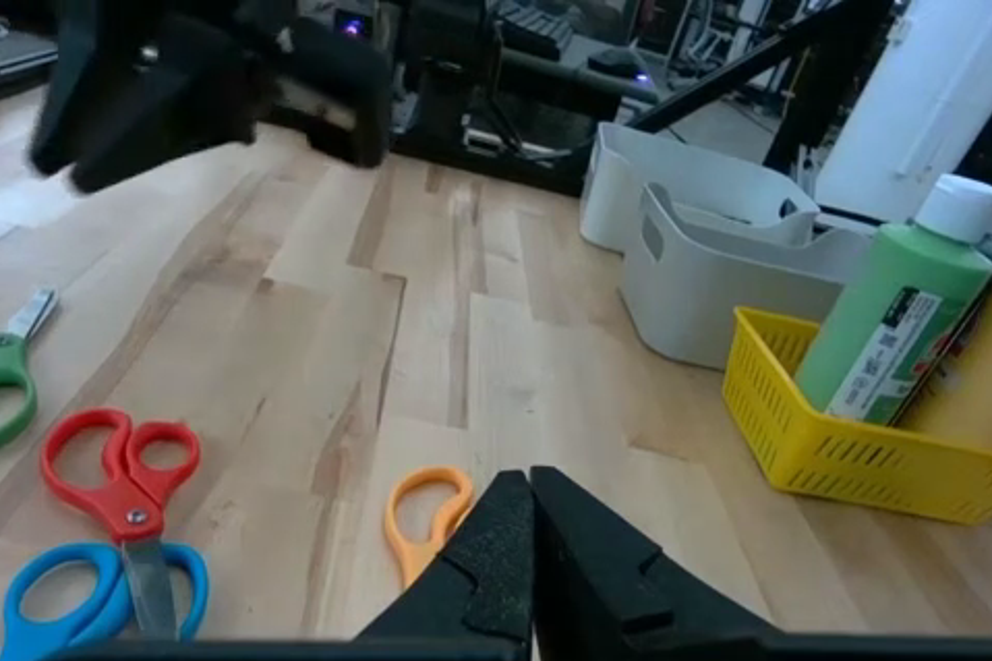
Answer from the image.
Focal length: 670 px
Taking its longest dimension, the green bottle @ <908, 297> measures about 0.115m.
The breadth of the green bottle @ <908, 297> is about 0.048m.
In this image, the depth of the yellow tray @ <825, 456> is roughly 0.330m.
From where the picture was taken, the green bottle @ <908, 297> is about 0.293m away.
The Euclidean distance from the yellow tray @ <825, 456> to the orange scissors @ <411, 552> measures 0.215m.
